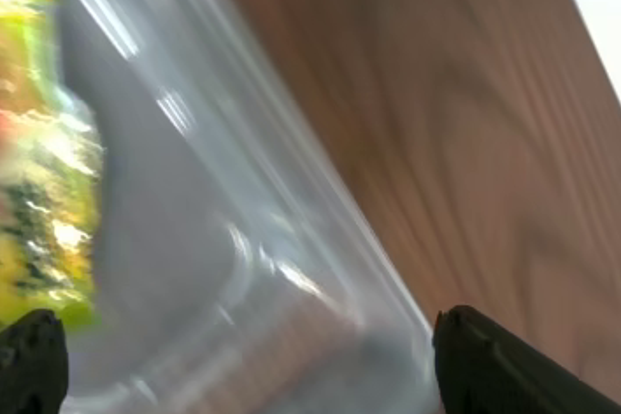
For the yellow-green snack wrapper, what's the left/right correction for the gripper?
Probably 0.082 meters left.

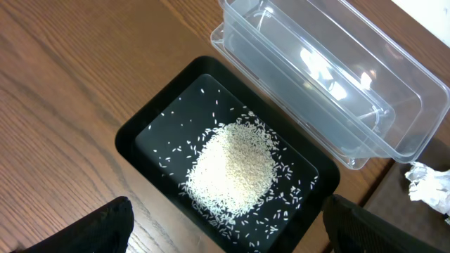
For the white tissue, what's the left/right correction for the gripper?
Probably 0.312 meters right.

